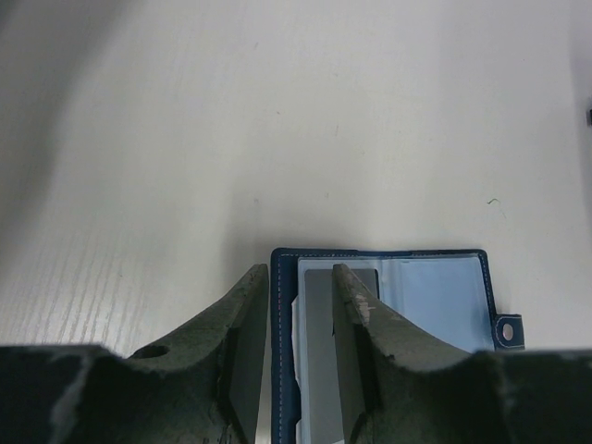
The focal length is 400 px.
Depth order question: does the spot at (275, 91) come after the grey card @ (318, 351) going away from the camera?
Yes

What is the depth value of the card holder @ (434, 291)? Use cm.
About 23.9 cm

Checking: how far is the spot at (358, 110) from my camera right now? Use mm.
About 261 mm

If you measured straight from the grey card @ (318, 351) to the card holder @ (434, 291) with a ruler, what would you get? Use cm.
About 8.7 cm

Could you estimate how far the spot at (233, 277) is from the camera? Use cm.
About 22.0 cm

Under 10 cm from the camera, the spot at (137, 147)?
No

